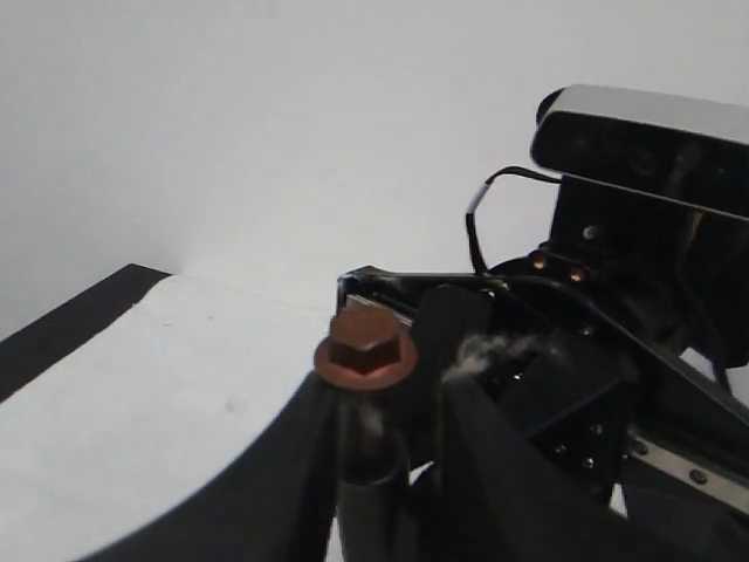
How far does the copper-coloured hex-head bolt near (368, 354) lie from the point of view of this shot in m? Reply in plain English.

Estimated at 0.104 m.

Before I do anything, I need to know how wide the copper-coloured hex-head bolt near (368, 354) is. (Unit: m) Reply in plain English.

0.019 m

